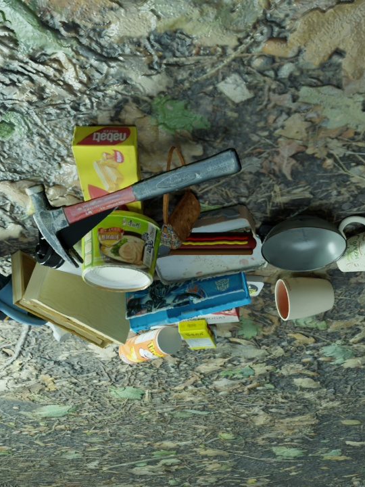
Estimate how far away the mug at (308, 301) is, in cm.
129.2
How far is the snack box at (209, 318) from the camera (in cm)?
138.0
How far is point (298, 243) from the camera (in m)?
1.087
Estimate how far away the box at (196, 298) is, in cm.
121.7
